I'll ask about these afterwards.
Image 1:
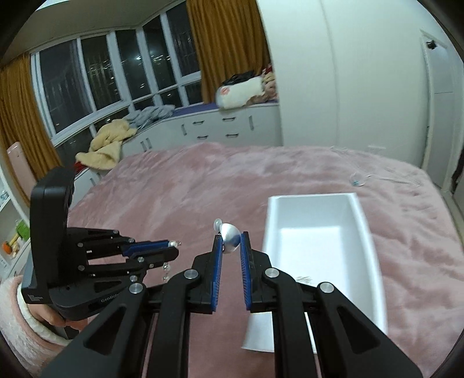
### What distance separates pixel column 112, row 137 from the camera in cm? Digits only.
139.0

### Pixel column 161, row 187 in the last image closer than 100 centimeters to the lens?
Yes

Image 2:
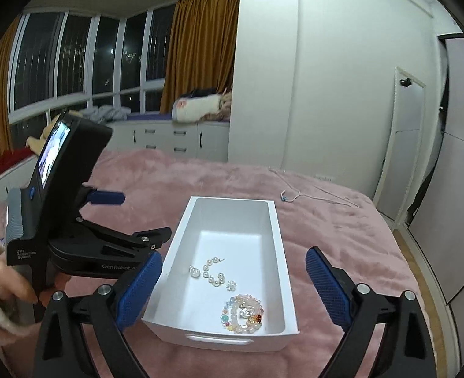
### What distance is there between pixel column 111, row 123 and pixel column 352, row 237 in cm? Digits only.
231.9

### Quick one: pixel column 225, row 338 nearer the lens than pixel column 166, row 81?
Yes

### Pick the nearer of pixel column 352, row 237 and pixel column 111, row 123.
pixel column 352, row 237

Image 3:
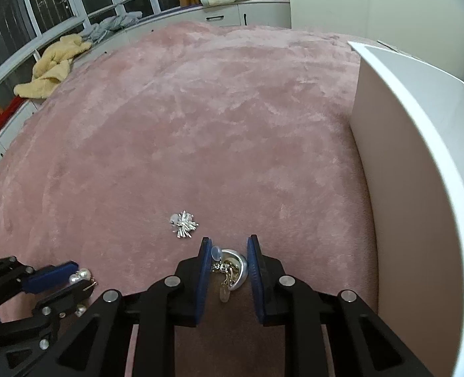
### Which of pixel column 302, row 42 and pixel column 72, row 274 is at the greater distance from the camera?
pixel column 302, row 42

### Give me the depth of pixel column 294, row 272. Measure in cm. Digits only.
12.0

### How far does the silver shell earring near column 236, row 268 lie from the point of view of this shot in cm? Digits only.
12.5

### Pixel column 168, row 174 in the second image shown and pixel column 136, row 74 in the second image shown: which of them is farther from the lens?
pixel column 136, row 74 in the second image shown

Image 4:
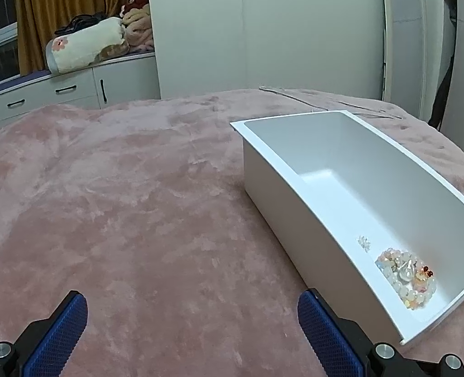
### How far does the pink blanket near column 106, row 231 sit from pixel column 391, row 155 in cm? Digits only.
34.7

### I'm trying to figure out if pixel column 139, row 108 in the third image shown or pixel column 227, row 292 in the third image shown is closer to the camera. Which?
pixel column 227, row 292 in the third image shown

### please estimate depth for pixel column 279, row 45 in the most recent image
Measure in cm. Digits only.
116.9

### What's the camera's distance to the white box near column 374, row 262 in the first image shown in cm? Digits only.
18.7

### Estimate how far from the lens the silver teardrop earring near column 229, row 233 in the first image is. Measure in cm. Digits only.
12.6

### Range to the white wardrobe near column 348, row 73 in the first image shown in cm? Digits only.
73.1

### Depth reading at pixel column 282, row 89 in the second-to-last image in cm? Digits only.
23.1

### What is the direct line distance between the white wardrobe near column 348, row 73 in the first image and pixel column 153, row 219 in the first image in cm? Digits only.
127.0

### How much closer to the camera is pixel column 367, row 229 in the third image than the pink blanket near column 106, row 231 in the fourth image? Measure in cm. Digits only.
15.4

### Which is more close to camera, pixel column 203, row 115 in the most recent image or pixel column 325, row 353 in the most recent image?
pixel column 325, row 353 in the most recent image

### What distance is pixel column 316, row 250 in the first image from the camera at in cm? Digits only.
34.1

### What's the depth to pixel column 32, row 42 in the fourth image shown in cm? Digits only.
142.5

